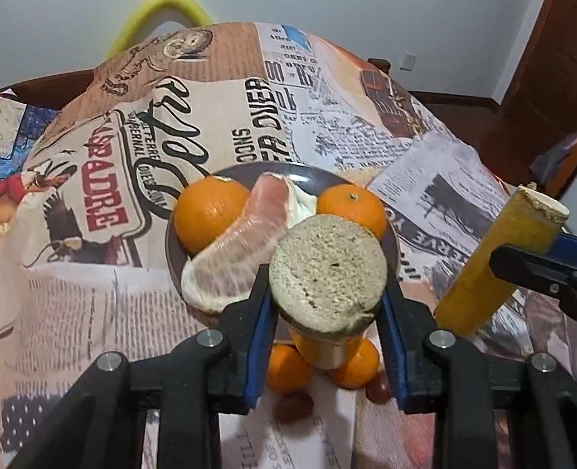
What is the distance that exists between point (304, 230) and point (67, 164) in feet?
1.16

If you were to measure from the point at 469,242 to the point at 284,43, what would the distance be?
1.627 ft

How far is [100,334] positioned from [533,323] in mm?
369

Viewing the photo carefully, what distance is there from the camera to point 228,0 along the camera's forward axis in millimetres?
1155

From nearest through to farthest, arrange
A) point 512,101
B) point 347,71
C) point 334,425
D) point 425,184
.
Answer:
point 334,425 → point 425,184 → point 347,71 → point 512,101

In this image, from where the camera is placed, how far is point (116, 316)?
22.1 cm

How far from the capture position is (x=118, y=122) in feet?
1.35

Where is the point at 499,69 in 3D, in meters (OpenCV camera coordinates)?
(1.428, -1.091, 1.810)

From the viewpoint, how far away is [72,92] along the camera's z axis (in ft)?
2.27

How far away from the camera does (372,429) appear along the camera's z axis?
0.19m

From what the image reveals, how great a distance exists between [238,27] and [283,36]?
0.09m

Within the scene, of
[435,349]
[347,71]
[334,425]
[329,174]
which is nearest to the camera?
[435,349]

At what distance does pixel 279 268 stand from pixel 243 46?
0.54 metres

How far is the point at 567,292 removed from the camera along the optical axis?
0.364ft

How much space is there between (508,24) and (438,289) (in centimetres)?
220.3

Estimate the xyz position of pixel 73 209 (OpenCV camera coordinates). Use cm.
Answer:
(-19.9, -1.5, 27.1)

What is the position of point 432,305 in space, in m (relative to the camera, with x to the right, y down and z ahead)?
(0.118, 0.062, 0.264)

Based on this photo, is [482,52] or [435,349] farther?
[482,52]

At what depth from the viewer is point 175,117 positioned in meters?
0.41

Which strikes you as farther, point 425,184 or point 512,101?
point 512,101

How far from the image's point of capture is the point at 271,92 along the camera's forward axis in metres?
0.47

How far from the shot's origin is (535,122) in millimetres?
1674

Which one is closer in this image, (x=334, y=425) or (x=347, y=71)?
(x=334, y=425)
